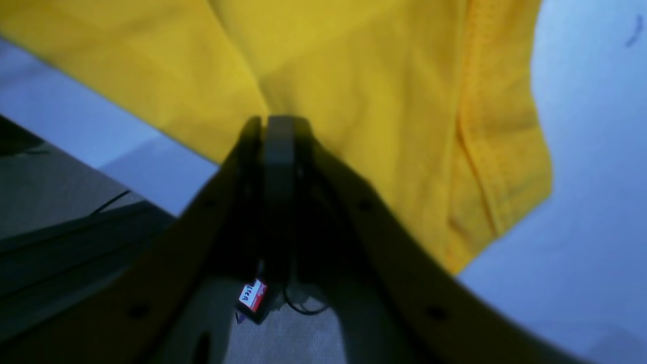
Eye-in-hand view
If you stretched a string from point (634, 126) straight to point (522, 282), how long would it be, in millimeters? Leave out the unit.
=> 62
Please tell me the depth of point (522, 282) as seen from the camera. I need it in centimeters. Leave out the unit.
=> 14.8
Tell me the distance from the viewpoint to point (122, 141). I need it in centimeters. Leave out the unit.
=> 16.2
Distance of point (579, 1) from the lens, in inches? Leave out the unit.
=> 4.9
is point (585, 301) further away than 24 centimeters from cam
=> no
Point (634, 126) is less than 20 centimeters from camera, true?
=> yes
